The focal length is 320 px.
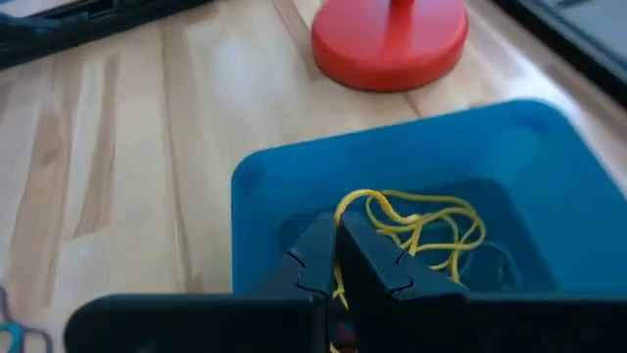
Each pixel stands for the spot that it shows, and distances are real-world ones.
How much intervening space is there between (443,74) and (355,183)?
0.15 meters

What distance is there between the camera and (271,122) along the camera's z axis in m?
0.29

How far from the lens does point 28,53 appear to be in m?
0.40

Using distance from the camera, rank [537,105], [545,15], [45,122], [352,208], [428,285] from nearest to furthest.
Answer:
[428,285]
[537,105]
[352,208]
[545,15]
[45,122]

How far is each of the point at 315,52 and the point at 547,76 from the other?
0.21m

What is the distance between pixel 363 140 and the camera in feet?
0.62

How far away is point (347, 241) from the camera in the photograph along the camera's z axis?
9.1 cm

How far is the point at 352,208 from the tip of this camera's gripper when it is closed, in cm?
12.1

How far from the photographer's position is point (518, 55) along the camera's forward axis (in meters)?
0.29

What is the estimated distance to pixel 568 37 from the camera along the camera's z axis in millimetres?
273

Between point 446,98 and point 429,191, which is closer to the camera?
point 429,191

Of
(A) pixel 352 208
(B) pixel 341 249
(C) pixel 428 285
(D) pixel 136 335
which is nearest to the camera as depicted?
(D) pixel 136 335

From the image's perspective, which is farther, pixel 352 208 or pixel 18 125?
pixel 18 125

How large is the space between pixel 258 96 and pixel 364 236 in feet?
0.82

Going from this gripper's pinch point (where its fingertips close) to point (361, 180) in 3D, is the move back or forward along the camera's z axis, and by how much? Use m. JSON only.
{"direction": "forward", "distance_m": 0.109}

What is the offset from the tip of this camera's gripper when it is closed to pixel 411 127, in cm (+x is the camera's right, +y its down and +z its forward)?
(4.8, -4.6, 7.6)

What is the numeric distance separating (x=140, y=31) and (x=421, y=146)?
0.39 meters

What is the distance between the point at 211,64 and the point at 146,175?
0.469ft

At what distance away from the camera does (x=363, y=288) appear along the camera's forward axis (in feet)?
0.26

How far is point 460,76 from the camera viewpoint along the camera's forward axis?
11.23 inches

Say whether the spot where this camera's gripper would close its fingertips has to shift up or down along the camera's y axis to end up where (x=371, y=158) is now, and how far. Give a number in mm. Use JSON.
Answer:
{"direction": "up", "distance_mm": 29}

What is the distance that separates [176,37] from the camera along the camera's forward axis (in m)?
0.39

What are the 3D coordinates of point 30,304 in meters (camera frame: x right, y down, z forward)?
(-0.203, 0.094, 0.230)

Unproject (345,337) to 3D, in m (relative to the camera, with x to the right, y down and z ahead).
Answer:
(0.019, 0.092, 0.181)

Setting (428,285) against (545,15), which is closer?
(428,285)

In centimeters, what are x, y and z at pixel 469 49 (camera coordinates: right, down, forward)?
(15.1, -12.0, 30.3)

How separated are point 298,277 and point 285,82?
0.27 meters
